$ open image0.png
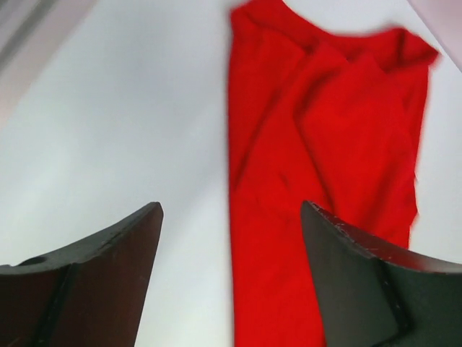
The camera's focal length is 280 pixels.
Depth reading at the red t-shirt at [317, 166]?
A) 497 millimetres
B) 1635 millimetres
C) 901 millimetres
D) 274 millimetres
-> D
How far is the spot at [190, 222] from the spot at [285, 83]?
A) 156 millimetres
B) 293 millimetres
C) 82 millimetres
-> A
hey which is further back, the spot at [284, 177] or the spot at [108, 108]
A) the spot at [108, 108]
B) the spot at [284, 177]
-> B
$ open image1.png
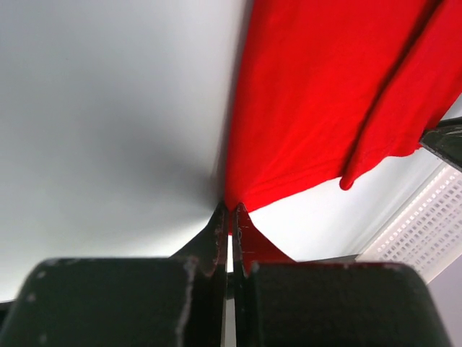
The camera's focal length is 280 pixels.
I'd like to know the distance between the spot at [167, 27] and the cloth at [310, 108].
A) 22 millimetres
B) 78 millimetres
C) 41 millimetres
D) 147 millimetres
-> B
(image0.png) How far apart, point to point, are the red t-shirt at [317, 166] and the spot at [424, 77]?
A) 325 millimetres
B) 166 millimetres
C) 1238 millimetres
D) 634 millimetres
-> B
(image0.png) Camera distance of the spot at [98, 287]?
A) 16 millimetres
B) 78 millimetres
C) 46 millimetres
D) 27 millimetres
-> B
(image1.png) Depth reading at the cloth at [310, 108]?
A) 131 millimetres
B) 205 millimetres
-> A
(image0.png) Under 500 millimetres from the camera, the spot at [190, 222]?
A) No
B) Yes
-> B
